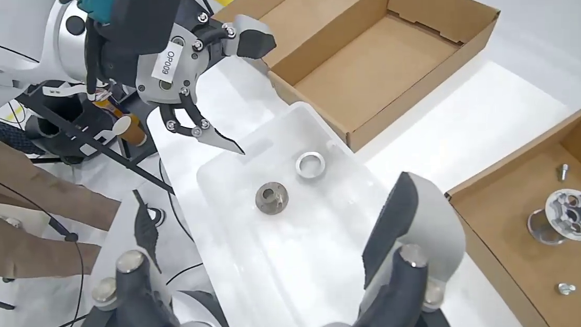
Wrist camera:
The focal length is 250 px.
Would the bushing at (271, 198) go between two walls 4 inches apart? Yes
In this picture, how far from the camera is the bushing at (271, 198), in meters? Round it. 0.41 meters
